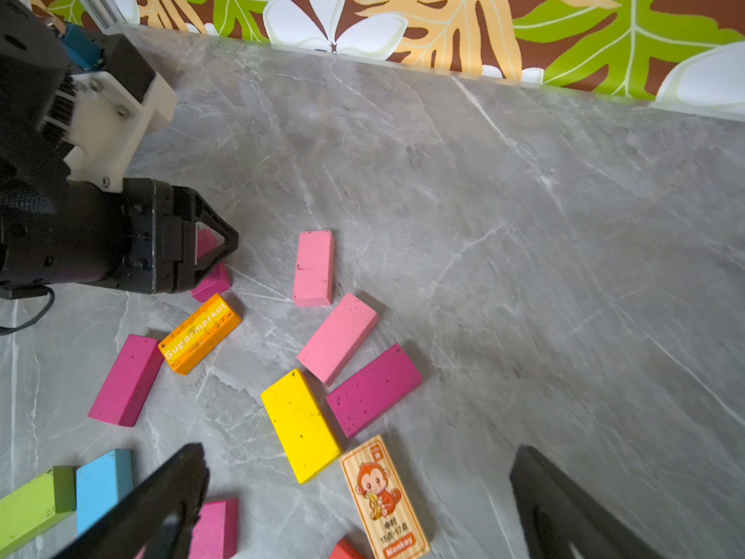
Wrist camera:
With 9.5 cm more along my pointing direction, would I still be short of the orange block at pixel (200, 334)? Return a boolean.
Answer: True
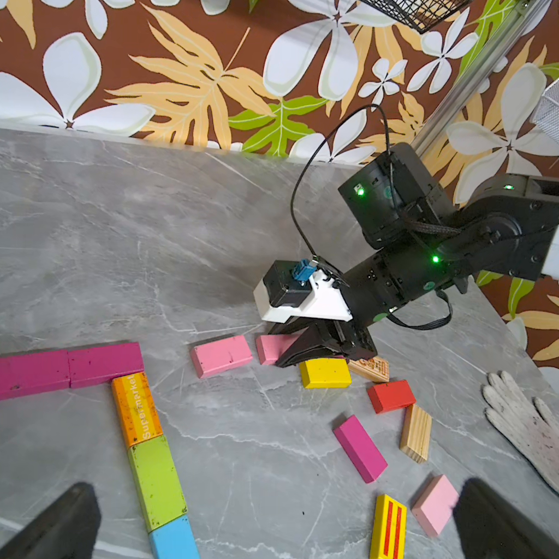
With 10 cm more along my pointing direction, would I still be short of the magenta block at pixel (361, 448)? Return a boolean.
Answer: True
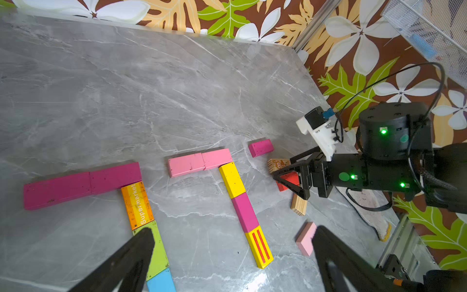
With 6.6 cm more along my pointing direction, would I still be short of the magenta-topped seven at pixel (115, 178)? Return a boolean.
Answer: True
